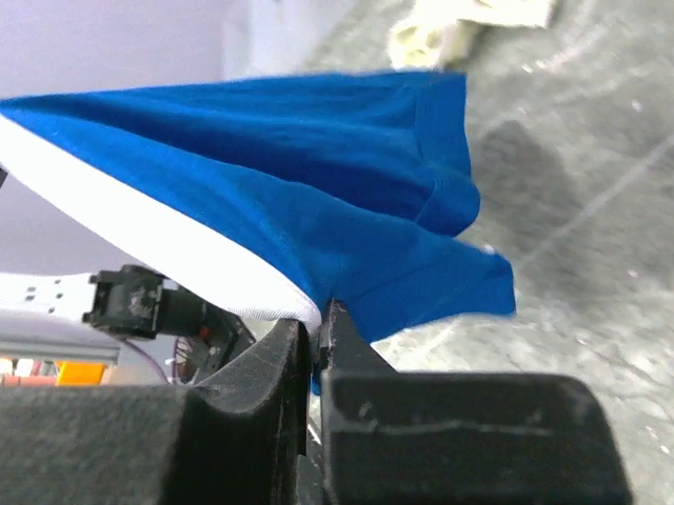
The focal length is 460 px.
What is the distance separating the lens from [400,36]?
0.452 m

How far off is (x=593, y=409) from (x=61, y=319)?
0.601 metres

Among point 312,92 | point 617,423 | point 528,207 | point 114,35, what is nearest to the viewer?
point 312,92

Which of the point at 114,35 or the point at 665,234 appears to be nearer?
the point at 665,234

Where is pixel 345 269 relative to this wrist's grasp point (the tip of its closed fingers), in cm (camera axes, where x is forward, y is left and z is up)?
(1.1, -0.8, 1.2)

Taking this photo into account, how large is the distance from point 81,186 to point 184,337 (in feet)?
1.723

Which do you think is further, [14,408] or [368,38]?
[368,38]

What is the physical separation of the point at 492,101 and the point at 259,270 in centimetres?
30.8

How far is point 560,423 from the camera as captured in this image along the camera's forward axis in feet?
0.107

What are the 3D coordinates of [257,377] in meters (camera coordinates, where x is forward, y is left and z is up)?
(0.084, 0.015, -0.023)

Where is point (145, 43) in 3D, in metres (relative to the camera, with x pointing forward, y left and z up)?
(0.726, 0.306, 0.334)

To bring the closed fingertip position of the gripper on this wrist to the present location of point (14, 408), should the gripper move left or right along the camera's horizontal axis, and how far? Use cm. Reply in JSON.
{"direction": "left", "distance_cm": 1.9}

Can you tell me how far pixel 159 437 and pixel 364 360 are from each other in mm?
62

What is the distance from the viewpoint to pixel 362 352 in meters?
0.096

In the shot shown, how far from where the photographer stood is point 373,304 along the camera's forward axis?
17.1 centimetres

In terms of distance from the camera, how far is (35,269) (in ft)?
2.559

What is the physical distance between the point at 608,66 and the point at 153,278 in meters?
0.524

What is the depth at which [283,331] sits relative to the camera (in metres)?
0.112

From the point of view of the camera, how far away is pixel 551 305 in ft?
0.978

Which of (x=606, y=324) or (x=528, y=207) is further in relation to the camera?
(x=528, y=207)

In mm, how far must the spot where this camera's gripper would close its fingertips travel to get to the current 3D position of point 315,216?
34

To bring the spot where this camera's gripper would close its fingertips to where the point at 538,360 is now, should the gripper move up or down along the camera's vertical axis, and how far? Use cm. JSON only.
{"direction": "down", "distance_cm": 5.2}

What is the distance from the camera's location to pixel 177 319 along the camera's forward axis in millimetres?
603

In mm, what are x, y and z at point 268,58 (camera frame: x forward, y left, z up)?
(603, 91, 257)

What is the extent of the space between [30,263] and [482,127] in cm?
76.5

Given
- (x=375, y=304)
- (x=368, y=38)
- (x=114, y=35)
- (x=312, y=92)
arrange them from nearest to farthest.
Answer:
(x=375, y=304) < (x=312, y=92) < (x=368, y=38) < (x=114, y=35)

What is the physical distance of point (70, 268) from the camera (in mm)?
811
